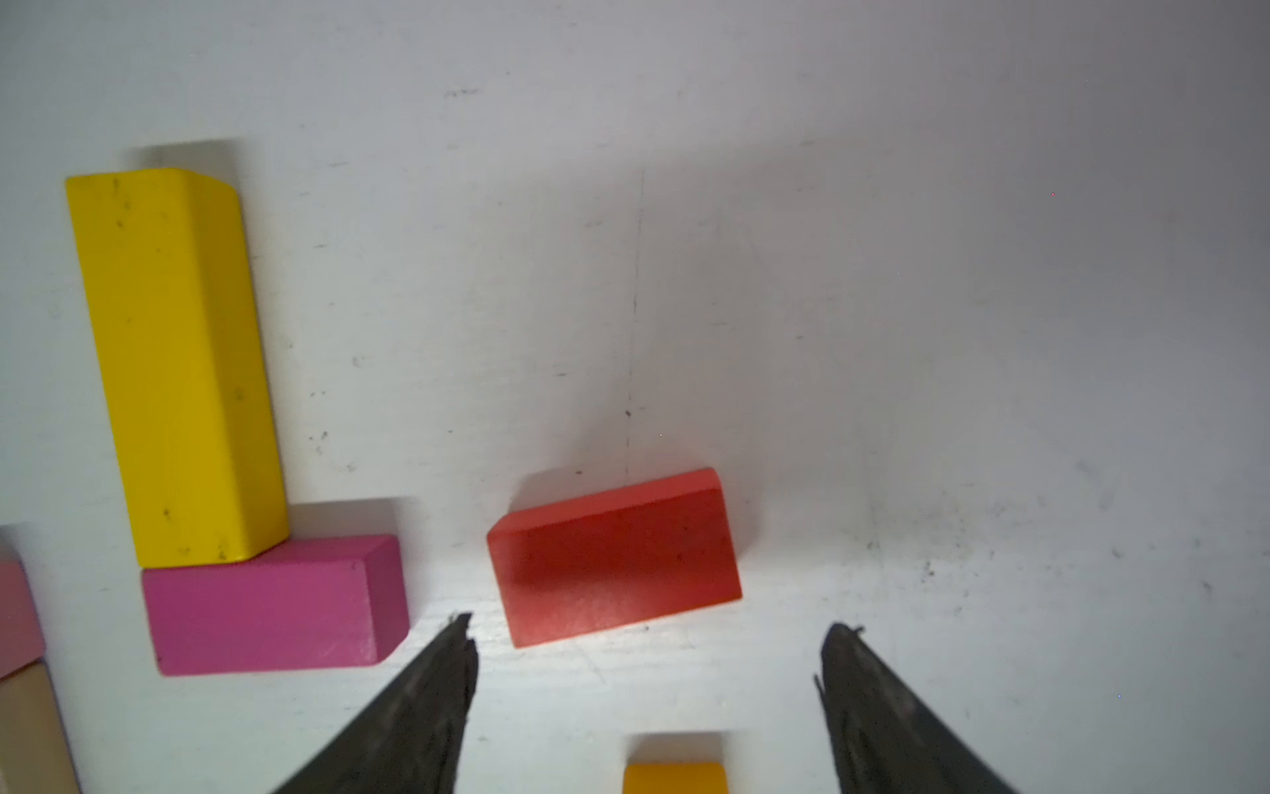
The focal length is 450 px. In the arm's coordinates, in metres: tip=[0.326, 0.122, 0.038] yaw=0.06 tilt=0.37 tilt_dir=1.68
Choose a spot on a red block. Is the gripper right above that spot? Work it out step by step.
Red block: pixel (615, 558)
Spot straight below the gripper: (656, 606)
Error right in the image ≈ -0.010 m
Error up in the image ≈ 0.012 m
Image right, in the arm's axes = (cos(yaw), sin(yaw)) = (cos(0.06), sin(0.06)) = (0.998, 0.060)
Image up, in the arm's axes = (-sin(yaw), cos(yaw)) = (-0.060, 0.998)
Move = error right × image right + error up × image up = -0.010 × (0.998, 0.060) + 0.012 × (-0.060, 0.998) = (-0.011, 0.011) m
New position = tip + move = (0.326, 0.122) + (-0.011, 0.011) = (0.315, 0.133) m
Length of the move = √((-0.011)² + 0.011²) = 0.016 m
Lined up (within 0.02 m)? 0.016 < 0.02, so yes
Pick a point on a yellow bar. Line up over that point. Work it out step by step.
Yellow bar: pixel (161, 243)
Spot straight below the gripper: (656, 606)
Error right in the image ≈ -0.120 m
Error up in the image ≈ 0.082 m
Image right, in the arm's axes = (cos(yaw), sin(yaw)) = (cos(0.06), sin(0.06)) = (0.998, 0.060)
Image up, in the arm's axes = (-sin(yaw), cos(yaw)) = (-0.060, 0.998)
Move = error right × image right + error up × image up = -0.120 × (0.998, 0.060) + 0.082 × (-0.060, 0.998) = (-0.125, 0.075) m
New position = tip + move = (0.326, 0.122) + (-0.125, 0.075) = (0.201, 0.197) m
Length of the move = √((-0.125)² + 0.075²) = 0.146 m
Lined up before moving (within 0.02 m)? 0.146 ≥ 0.02, so no
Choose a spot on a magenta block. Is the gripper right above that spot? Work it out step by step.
Magenta block: pixel (301, 607)
Spot straight below the gripper: (656, 606)
Error right in the image ≈ -0.092 m
Error up in the image ≈ -0.003 m
Image right, in the arm's axes = (cos(yaw), sin(yaw)) = (cos(0.06), sin(0.06)) = (0.998, 0.060)
Image up, in the arm's axes = (-sin(yaw), cos(yaw)) = (-0.060, 0.998)
Move = error right × image right + error up × image up = -0.092 × (0.998, 0.060) + (-0.003) × (-0.060, 0.998) = (-0.092, -0.009) m
New position = tip + move = (0.326, 0.122) + (-0.092, -0.009) = (0.234, 0.113) m
Length of the move = √((-0.092)² + (-0.009)²) = 0.092 m
Lined up (within 0.02 m)? 0.092 ≥ 0.02, so no
